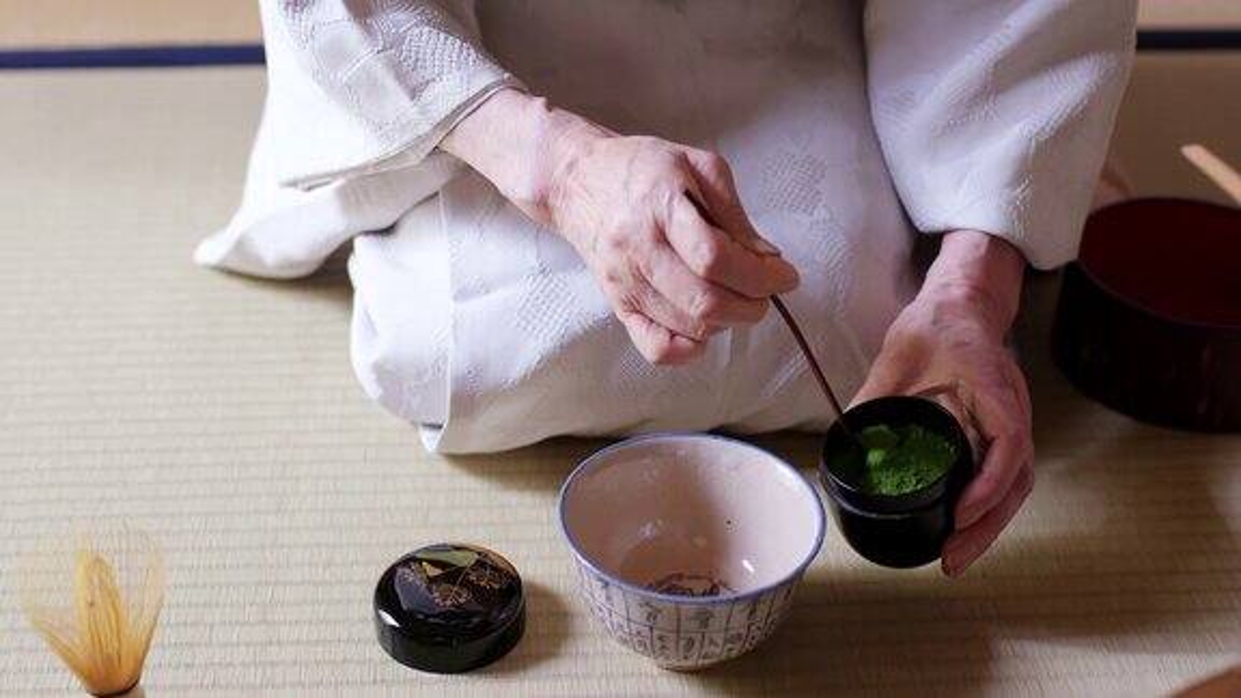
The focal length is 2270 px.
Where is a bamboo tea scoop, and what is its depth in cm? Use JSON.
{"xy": [796, 334], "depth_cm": 105.5}
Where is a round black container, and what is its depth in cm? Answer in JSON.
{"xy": [905, 511], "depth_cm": 104.8}
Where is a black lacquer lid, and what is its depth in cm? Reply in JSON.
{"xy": [449, 608], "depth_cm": 108.1}
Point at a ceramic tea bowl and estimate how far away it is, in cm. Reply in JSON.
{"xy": [690, 543], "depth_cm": 113.3}
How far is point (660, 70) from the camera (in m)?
1.23
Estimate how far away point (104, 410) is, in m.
1.26
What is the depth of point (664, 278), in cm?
103.2
